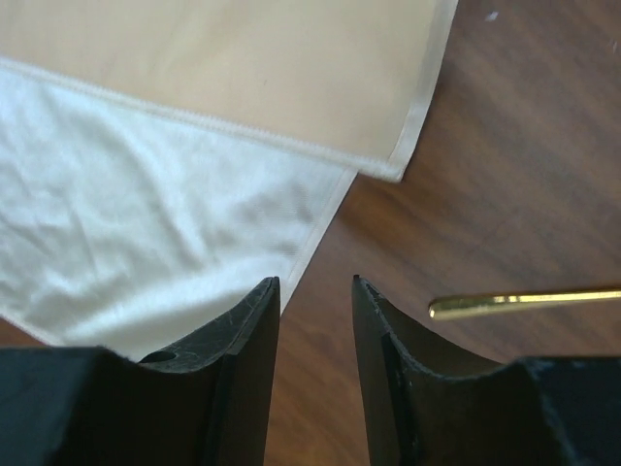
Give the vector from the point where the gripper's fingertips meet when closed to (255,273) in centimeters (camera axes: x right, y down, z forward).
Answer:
(-3.6, 0.2, 7.9)

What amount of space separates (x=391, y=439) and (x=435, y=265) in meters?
0.14

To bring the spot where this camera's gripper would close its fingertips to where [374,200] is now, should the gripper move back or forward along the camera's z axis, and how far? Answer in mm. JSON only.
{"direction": "forward", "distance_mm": 47}

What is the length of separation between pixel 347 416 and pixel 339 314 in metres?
0.08

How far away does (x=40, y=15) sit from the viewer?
0.684 ft

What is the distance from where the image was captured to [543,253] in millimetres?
184

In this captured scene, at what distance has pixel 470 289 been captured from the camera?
0.20m

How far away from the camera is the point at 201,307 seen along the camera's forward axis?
0.25 metres

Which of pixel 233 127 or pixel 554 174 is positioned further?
pixel 233 127

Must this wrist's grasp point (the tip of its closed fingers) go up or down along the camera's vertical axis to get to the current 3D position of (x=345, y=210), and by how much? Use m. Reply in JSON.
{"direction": "up", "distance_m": 0.033}

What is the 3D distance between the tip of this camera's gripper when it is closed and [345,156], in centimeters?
7.5

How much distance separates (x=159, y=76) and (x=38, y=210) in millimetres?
135

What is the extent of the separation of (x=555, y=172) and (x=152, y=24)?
210mm

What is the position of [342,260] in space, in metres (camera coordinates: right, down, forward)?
(0.013, 0.012, 0.212)

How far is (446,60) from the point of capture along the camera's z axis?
16.7cm

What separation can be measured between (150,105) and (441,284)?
7.33 inches

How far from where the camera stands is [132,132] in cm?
21.8

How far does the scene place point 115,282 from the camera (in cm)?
25.9

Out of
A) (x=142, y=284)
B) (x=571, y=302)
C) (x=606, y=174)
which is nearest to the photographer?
(x=606, y=174)

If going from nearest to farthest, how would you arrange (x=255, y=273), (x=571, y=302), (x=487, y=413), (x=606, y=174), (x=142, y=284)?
(x=487, y=413), (x=606, y=174), (x=571, y=302), (x=255, y=273), (x=142, y=284)

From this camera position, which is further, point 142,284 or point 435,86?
point 142,284

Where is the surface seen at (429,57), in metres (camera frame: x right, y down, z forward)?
(0.049, -0.080, 0.168)

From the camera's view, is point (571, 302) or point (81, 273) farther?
point (81, 273)

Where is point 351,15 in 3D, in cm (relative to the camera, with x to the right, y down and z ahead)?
(1.5, -10.1, 17.0)

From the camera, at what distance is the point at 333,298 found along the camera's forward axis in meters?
0.22

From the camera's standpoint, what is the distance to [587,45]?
6.03 inches

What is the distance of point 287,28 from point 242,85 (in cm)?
3.5
